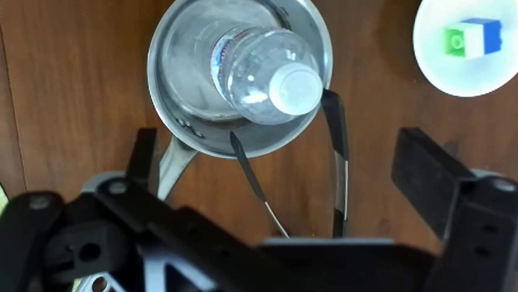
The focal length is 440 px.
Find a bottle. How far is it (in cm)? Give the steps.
Pixel: (257, 59)
Edge pixels: (253, 121), (263, 26)
Size in the image = √((263 − 253)² + (121 − 26)²) = 96 px
Real size ≈ 6.1 cm
Distance = focal length × real size / size in the image = 440 × 6.1 / 96 = 28.0 cm
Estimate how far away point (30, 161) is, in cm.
43.8
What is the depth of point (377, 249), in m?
0.094
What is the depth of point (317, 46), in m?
0.380
